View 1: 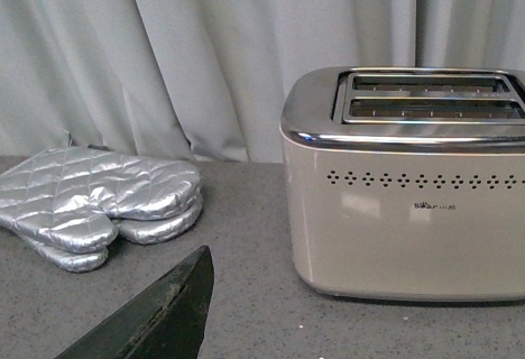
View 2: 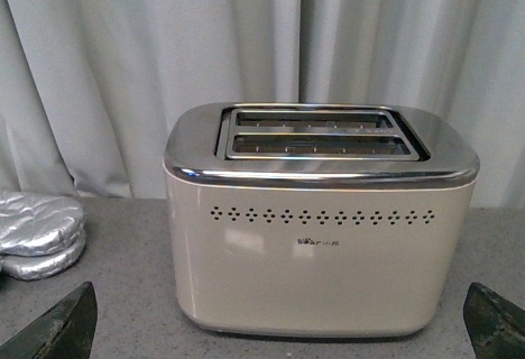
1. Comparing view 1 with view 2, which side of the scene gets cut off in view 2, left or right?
Left.
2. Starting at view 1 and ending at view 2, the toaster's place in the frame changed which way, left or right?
Left.
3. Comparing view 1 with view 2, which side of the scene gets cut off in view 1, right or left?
Right.
